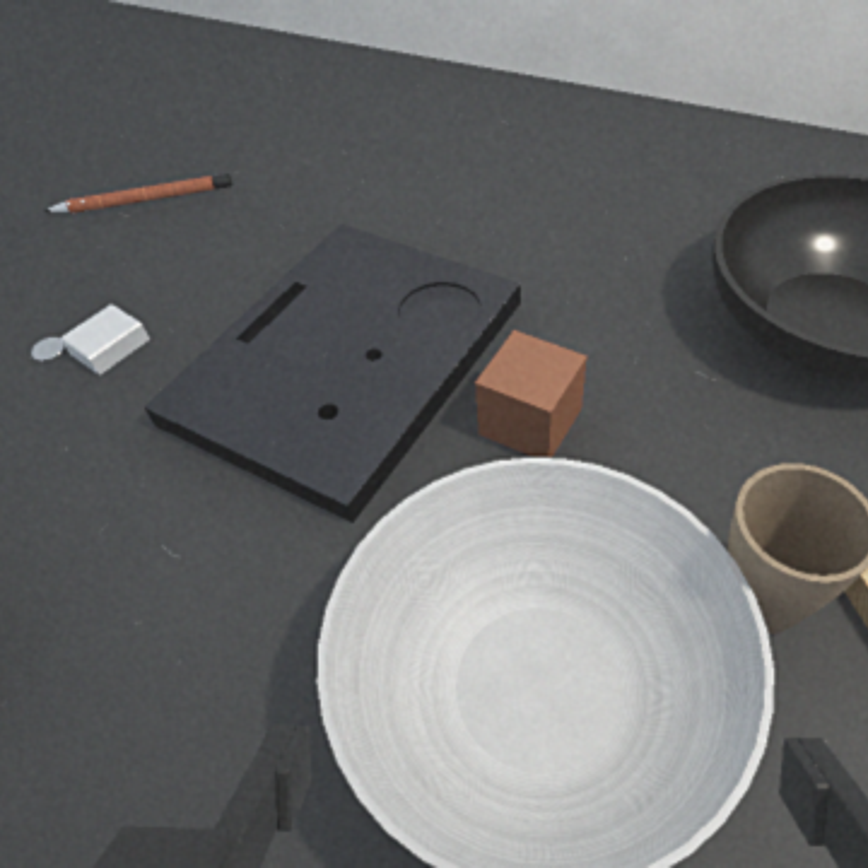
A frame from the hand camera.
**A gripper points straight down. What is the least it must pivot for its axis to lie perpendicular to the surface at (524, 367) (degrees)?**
about 0°

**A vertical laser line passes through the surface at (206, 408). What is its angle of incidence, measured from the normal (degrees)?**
about 0°

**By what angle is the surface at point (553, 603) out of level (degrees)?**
about 9°

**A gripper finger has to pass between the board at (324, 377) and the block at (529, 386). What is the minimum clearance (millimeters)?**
about 29 mm

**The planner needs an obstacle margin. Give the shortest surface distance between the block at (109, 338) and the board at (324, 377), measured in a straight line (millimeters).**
about 55 mm

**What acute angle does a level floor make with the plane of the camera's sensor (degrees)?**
about 39°

